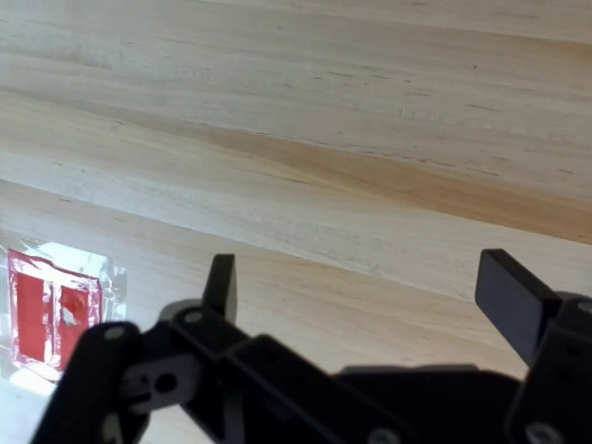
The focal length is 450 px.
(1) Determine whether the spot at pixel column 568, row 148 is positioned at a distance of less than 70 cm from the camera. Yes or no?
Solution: yes
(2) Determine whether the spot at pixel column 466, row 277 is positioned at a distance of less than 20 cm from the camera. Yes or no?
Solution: no
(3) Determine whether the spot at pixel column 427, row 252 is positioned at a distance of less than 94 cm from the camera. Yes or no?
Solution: yes
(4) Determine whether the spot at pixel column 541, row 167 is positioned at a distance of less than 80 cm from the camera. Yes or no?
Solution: yes
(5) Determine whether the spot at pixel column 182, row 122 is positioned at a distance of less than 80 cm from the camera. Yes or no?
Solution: yes
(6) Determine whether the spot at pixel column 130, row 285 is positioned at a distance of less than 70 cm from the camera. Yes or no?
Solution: yes
